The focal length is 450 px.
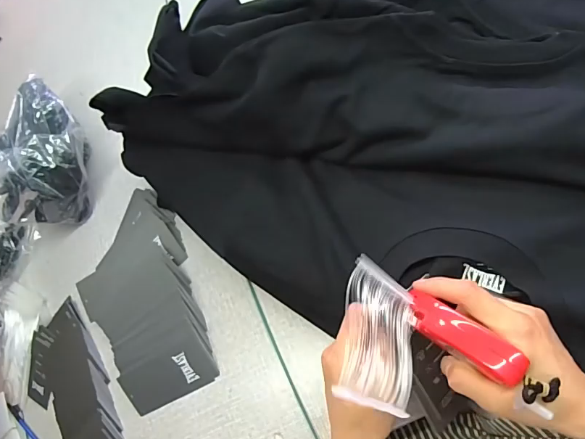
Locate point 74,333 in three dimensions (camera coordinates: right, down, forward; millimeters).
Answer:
(-309, 141, 552)

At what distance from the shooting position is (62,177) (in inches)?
21.69

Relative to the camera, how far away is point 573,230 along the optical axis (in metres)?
0.307

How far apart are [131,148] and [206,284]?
0.177m

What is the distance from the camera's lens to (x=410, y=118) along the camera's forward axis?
37.4cm

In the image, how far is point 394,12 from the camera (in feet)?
1.326

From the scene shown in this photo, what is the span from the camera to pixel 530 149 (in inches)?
13.13

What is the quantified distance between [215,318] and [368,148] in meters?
0.246

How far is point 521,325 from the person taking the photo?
249 millimetres

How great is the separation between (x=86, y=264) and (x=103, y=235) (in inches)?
1.99

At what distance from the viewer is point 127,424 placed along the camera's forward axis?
0.498m

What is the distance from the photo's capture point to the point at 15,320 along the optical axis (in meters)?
0.626

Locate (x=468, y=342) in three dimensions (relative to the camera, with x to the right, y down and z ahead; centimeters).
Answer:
(10.6, 7.5, 25.0)

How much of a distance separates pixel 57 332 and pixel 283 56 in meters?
0.481

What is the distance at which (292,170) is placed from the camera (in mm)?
408

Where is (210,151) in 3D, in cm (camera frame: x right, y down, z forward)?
(-8.4, -6.9, 44.3)
